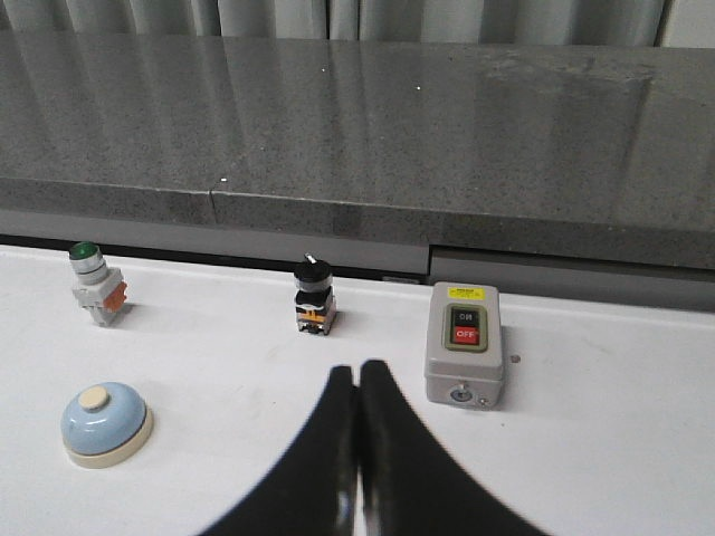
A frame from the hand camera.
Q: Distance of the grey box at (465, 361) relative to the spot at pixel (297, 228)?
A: Measured point to point, the spot at pixel (297, 228) and the grey box at (465, 361) are 21.5 cm apart.
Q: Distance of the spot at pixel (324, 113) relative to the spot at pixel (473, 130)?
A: Measured point to point, the spot at pixel (473, 130) and the spot at pixel (324, 113) are 18.5 cm apart.
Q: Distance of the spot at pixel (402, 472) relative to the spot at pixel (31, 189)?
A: Measured point to point, the spot at pixel (31, 189) and the spot at pixel (402, 472) are 62.1 cm apart.
